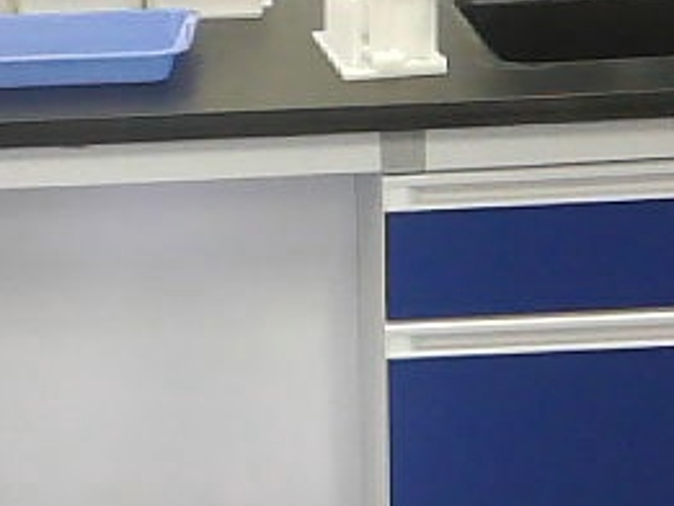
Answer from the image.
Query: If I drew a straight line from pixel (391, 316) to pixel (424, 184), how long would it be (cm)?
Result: 13 cm
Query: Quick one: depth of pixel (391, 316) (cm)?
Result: 120 cm
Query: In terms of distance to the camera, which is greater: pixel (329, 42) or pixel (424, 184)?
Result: pixel (329, 42)
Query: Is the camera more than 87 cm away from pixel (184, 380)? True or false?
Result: true
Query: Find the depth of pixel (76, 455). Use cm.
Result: 163 cm
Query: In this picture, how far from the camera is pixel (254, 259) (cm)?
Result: 156 cm
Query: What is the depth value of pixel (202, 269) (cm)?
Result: 156 cm
